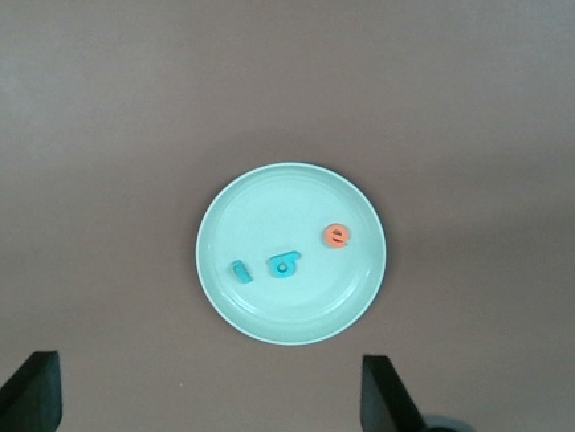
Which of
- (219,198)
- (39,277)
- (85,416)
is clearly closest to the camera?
(219,198)

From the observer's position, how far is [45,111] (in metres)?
0.528

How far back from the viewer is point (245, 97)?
52.9 centimetres

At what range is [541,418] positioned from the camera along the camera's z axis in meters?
0.611

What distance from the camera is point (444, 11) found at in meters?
0.513

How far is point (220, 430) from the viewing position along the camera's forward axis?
0.612 meters

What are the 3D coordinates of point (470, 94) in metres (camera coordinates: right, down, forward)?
(0.187, -0.125, 0.532)

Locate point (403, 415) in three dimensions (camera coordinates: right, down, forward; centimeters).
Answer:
(2.6, 4.5, 12.1)

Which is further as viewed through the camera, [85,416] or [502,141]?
[85,416]

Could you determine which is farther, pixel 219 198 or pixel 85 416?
pixel 85 416

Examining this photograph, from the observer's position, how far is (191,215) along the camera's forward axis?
555 millimetres

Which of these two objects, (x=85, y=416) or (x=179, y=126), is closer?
(x=179, y=126)

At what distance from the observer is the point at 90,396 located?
60.2 centimetres

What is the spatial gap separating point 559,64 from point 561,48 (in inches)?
0.62

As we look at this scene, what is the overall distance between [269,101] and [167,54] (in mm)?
117

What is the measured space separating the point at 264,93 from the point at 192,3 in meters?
0.118

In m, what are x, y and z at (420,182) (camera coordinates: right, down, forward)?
(0.139, -0.037, 0.551)

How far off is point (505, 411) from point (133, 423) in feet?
1.403

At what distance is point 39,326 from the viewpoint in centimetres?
58.2

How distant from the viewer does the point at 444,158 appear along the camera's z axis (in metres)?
0.546

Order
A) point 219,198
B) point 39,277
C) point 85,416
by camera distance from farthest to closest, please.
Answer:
point 85,416 → point 39,277 → point 219,198

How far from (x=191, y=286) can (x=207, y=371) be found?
0.103 m

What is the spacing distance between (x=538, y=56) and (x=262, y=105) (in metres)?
0.283
